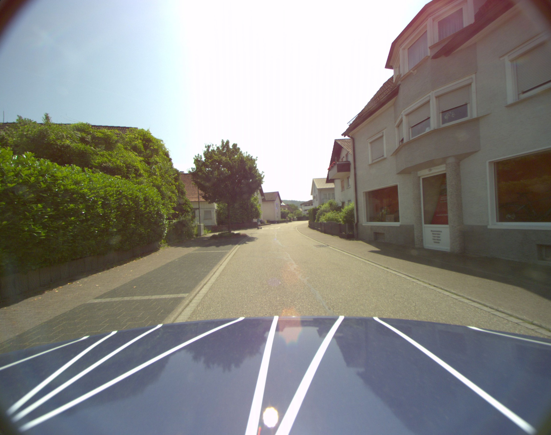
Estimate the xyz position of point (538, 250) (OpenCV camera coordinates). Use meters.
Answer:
(6.32, 0.74, 4.66)

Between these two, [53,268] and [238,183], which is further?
[238,183]

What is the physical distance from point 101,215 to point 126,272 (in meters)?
2.02

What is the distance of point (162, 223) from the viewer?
9870 mm

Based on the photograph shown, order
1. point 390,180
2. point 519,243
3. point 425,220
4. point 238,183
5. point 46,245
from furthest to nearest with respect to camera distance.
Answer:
point 238,183, point 390,180, point 425,220, point 519,243, point 46,245

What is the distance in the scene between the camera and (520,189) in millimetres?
5880

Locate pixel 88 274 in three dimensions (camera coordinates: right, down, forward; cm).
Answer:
(-600, 177, 619)

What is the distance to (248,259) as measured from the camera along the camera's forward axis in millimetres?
8055

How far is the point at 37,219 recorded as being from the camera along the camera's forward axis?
13.4ft

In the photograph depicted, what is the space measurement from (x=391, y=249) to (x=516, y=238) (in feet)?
12.4

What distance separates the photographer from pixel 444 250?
6.78m

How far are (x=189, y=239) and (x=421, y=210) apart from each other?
15255mm

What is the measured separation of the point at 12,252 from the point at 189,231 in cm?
1354

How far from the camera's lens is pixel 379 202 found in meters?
11.3

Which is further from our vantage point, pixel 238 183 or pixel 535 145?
pixel 238 183

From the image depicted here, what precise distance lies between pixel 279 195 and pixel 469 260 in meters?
56.0

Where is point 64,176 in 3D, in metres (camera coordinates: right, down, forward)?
(-5.32, -1.08, 4.86)

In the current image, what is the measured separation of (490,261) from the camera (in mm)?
5593

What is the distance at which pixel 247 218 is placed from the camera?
33.4 m

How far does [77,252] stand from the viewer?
528cm

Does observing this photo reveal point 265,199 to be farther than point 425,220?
Yes

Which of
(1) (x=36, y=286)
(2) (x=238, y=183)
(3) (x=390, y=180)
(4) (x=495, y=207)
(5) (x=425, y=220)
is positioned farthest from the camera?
(2) (x=238, y=183)

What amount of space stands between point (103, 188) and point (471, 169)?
446 inches
